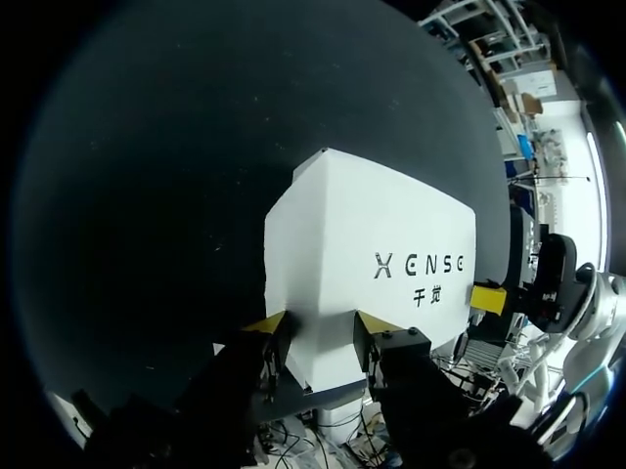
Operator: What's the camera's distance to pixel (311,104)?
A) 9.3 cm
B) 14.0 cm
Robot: B
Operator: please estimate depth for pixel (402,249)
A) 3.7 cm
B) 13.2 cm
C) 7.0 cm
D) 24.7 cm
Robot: B
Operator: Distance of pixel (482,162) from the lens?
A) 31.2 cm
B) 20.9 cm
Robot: A
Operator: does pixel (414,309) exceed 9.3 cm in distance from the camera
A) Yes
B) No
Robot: A
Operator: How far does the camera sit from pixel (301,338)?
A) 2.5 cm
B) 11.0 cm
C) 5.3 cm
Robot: B
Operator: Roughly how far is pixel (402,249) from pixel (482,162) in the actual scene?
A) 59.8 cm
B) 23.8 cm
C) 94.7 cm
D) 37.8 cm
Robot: D
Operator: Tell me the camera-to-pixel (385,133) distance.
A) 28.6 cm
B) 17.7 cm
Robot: B
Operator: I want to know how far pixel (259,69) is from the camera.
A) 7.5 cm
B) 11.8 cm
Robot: B
